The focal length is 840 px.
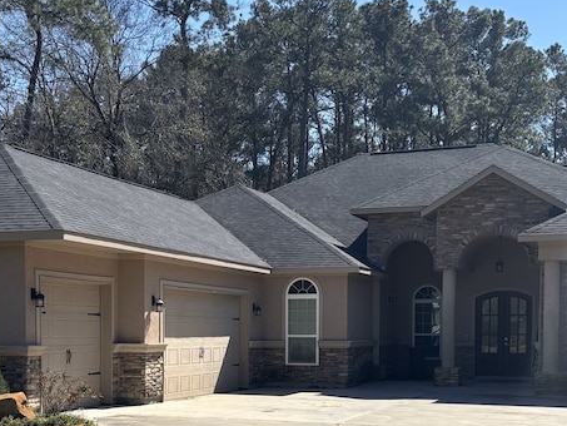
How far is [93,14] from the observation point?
103 feet

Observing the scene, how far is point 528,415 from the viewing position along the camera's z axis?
48.6ft

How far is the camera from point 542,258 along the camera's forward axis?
18.5 metres

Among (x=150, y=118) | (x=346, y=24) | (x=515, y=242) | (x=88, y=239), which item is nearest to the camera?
(x=88, y=239)

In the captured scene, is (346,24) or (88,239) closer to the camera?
(88,239)

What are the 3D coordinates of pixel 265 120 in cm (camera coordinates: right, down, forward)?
(-86, -445, 4097)

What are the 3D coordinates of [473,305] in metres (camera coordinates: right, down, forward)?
(5.17, 2.51, 22.75)

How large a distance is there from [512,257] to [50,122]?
18.2 meters

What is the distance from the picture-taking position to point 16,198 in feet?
46.3

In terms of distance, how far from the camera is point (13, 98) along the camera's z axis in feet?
105

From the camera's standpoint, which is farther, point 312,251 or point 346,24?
point 346,24

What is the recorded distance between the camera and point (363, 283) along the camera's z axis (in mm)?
21461

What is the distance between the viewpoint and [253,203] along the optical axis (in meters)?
23.8

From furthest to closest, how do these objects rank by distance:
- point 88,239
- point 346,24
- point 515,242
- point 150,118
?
point 346,24
point 150,118
point 515,242
point 88,239

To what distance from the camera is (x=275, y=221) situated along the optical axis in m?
22.6

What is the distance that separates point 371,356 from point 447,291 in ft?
9.43

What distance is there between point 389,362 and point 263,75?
20.2 m

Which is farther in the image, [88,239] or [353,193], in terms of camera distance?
[353,193]

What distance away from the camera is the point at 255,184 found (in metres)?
42.9

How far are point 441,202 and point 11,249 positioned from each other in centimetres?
1087

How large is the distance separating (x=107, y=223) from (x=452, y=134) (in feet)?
98.6

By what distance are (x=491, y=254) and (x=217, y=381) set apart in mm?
8602

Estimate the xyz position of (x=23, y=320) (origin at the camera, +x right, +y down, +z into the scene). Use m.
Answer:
(-4.13, 1.70, 13.12)
